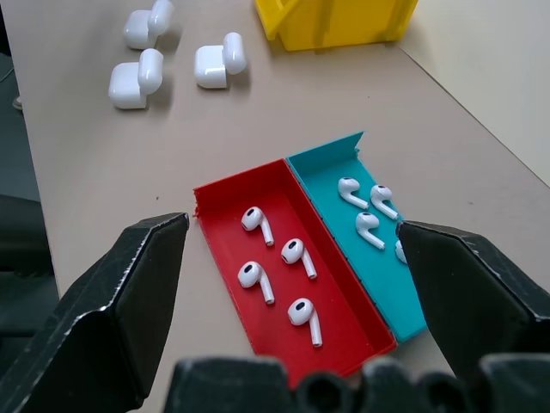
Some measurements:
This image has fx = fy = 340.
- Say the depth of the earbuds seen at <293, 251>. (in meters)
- 0.229 m
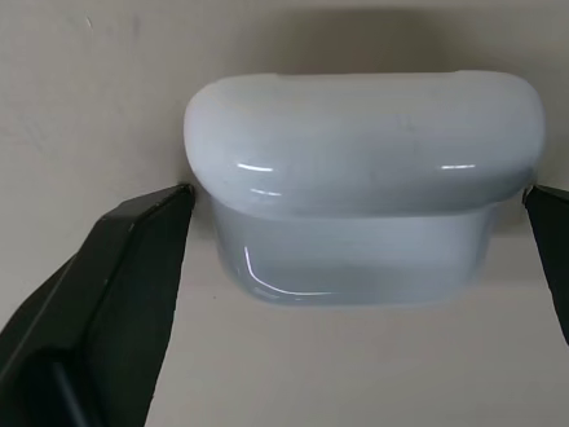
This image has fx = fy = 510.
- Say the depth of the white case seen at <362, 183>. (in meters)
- 0.073 m
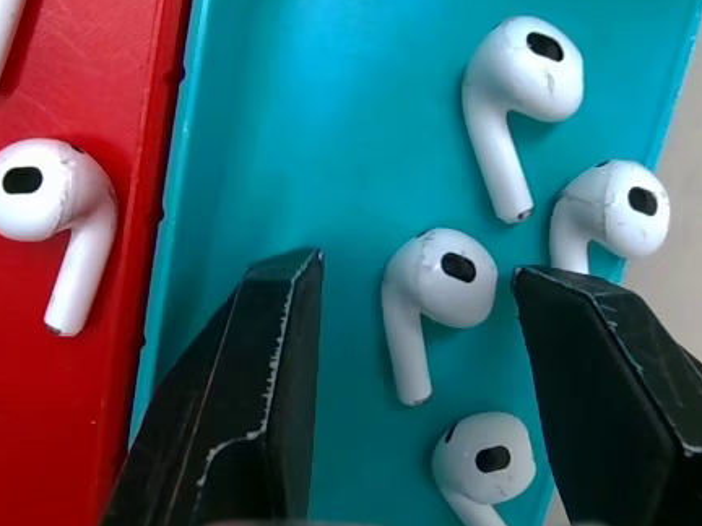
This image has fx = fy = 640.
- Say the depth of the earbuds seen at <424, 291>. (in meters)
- 0.098 m
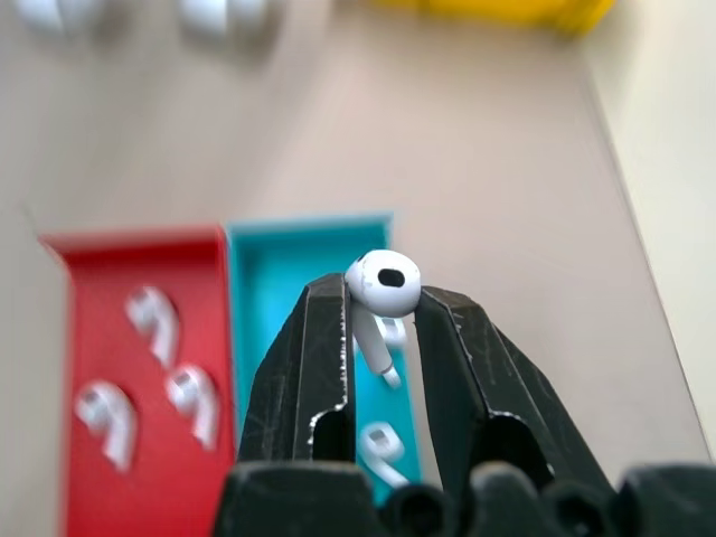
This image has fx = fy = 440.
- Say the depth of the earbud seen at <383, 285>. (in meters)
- 0.093 m
